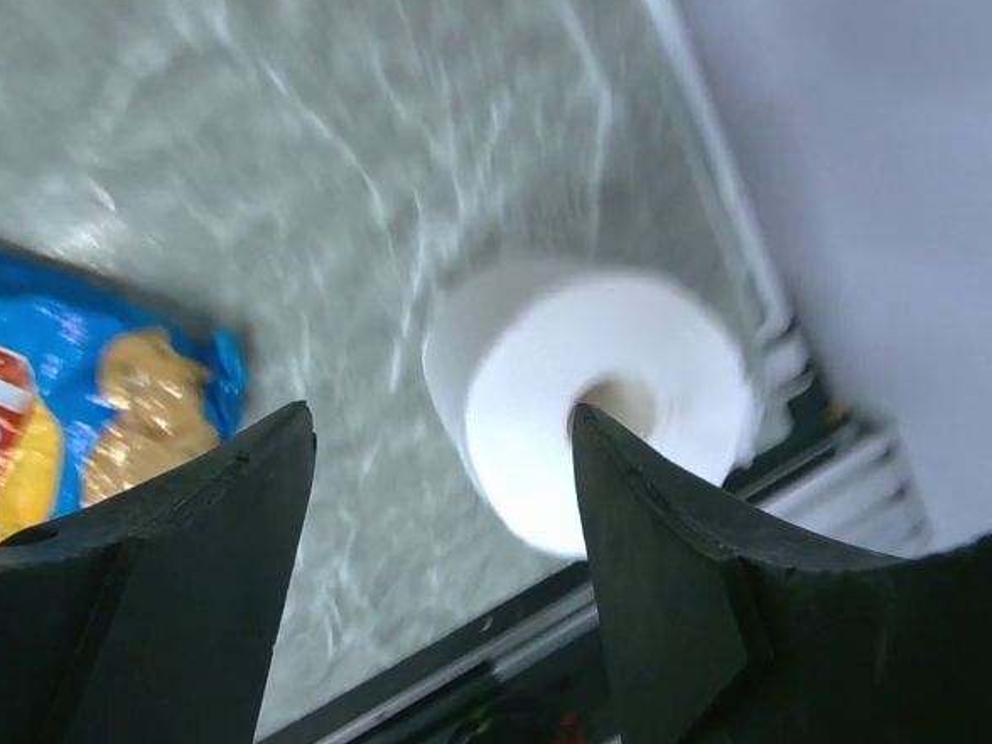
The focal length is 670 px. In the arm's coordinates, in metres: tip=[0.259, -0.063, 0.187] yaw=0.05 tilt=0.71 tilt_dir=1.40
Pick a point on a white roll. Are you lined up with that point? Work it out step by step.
White roll: pixel (537, 338)
Going straight down, the gripper lands at: (389, 309)
Offset right in the picture ≈ 0.045 m
Offset up in the picture ≈ 0.003 m
Picture right, in the arm's axes = (cos(yaw), sin(yaw)) = (cos(0.05), sin(0.05)) = (0.999, 0.050)
Picture up, in the arm's axes = (-sin(yaw), cos(yaw)) = (-0.050, 0.999)
Move = offset right × picture right + offset up × picture up = 0.045 × (0.999, 0.050) + 0.003 × (-0.050, 0.999) = (0.045, 0.005) m
New position = tip + move = (0.259, -0.063) + (0.045, 0.005) = (0.304, -0.058) m
Length of the move = √(0.045² + 0.005²) = 0.045 m
Lined up (within 0.02 m)? 0.045 ≥ 0.02, so no
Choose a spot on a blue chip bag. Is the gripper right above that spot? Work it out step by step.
Blue chip bag: pixel (59, 393)
Going straight down, the gripper lands at: (389, 309)
Offset right in the picture ≈ -0.135 m
Offset up in the picture ≈ -0.024 m
Picture right, in the arm's axes = (cos(yaw), sin(yaw)) = (cos(0.05), sin(0.05)) = (0.999, 0.050)
Picture up, in the arm's axes = (-sin(yaw), cos(yaw)) = (-0.050, 0.999)
Move = offset right × picture right + offset up × picture up = -0.135 × (0.999, 0.050) + (-0.024) × (-0.050, 0.999) = (-0.134, -0.031) m
New position = tip + move = (0.259, -0.063) + (-0.134, -0.031) = (0.125, -0.094) m
Length of the move = √((-0.134)² + (-0.031)²) = 0.138 m
Lined up (within 0.02 m)? 0.138 ≥ 0.02, so no
